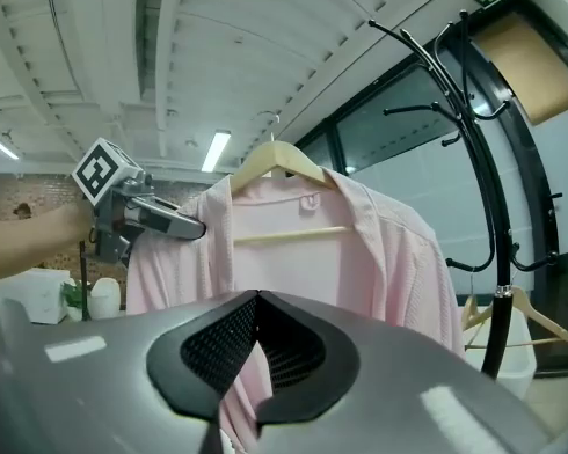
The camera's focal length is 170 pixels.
**Would you say pixel <135, 141> or pixel <201, 185> is farther from the camera?**
pixel <201, 185>

**So how far away from us is pixel <130, 170> in this picture? (Unit: mm) Digits only.**
165

**distance from camera to pixel <235, 177>? (Unit: mm) Digits only.**
233

**What's the distance to pixel <135, 206> from the camera position? (Unit: mm) Digits only.**
167

